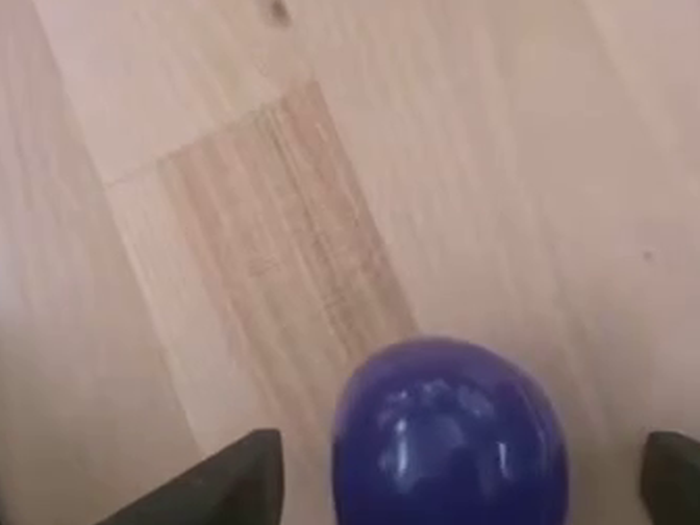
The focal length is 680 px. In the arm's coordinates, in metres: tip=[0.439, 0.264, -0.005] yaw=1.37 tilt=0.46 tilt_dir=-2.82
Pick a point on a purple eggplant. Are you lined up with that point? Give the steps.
Purple eggplant: pixel (442, 507)
Spot straight below the gripper: (481, 465)
Gap right in the image ≈ -0.002 m
Gap up in the image ≈ -0.004 m
Image right, in the arm's axes = (cos(yaw), sin(yaw)) = (cos(1.37), sin(1.37)) = (0.199, 0.980)
Image up, in the arm's axes = (-sin(yaw), cos(yaw)) = (-0.980, 0.199)
Move = gap right × image right + gap up × image up = -0.002 × (0.199, 0.980) + (-0.004) × (-0.980, 0.199) = (0.004, -0.003) m
New position = tip + move = (0.439, 0.264) + (0.004, -0.003) = (0.443, 0.261) m
Distance to move = √(0.004² + (-0.003)²) = 0.005 m
Lined up (within 0.02 m)? 0.005 < 0.02, so yes
